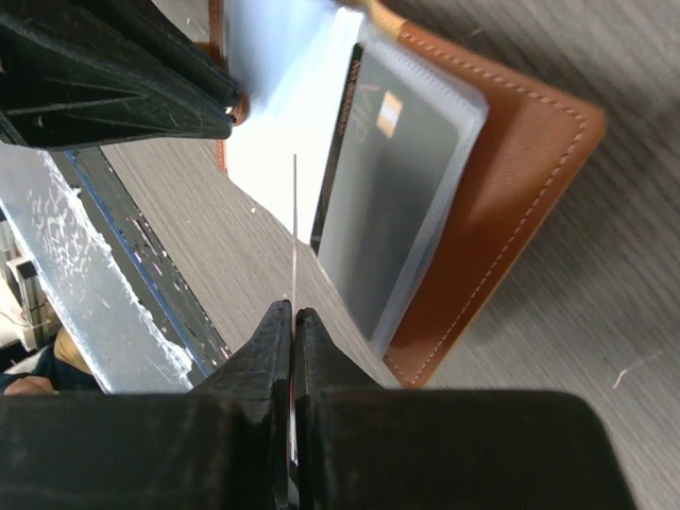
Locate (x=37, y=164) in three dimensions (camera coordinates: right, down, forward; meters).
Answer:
(-0.332, -0.100, 0.478)

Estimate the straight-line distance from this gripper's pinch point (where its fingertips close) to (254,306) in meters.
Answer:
0.137

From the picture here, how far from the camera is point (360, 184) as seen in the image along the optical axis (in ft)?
0.493

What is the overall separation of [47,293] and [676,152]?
0.887 metres

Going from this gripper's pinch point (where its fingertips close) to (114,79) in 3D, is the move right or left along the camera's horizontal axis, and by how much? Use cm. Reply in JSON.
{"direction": "left", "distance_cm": 6.3}

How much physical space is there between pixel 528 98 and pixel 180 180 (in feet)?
0.743

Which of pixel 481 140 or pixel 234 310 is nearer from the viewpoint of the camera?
pixel 481 140

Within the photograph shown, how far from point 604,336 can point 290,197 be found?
0.120m

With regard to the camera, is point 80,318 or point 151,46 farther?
point 80,318

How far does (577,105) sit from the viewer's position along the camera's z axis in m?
0.098

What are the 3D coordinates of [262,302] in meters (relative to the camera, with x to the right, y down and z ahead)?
(-0.046, 0.028, 0.271)

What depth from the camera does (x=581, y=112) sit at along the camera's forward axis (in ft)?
0.320

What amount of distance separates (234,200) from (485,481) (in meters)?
0.232

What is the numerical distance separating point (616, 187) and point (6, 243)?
3.187 feet

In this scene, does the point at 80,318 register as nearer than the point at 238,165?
No

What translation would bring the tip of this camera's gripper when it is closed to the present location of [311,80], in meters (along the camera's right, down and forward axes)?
(0.005, -0.080, 0.009)

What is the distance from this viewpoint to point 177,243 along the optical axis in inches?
12.59

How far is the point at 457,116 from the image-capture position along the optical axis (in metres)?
0.111

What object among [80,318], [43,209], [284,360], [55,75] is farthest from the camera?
[80,318]

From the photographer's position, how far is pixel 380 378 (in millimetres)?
222

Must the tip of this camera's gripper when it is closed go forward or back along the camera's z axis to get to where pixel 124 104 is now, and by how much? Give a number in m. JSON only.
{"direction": "forward", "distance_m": 0.019}

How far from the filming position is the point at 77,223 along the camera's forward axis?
462 millimetres

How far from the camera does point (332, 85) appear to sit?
0.150 metres

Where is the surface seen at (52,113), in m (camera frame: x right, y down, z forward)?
(-0.110, -0.054, 0.167)

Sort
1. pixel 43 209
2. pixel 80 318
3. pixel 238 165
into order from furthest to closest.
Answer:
pixel 80 318, pixel 43 209, pixel 238 165

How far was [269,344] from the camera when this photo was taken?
0.345ft

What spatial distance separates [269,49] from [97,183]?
0.286 meters
